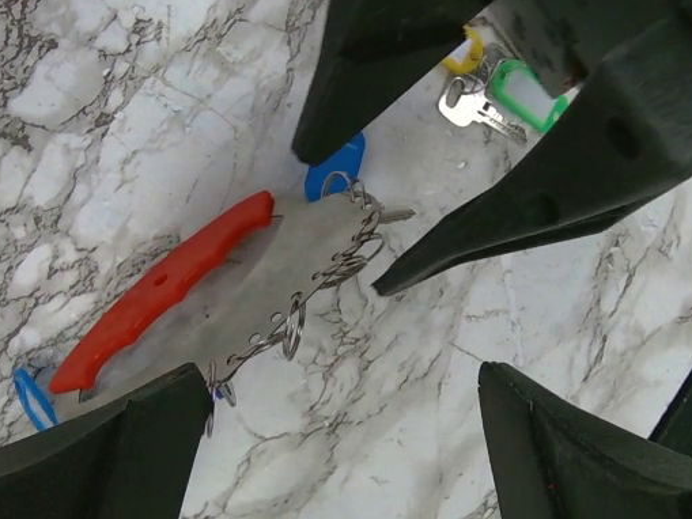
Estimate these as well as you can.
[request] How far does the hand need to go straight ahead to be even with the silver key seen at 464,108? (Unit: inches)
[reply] 6.5
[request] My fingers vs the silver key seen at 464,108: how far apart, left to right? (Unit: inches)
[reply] 2.2 right
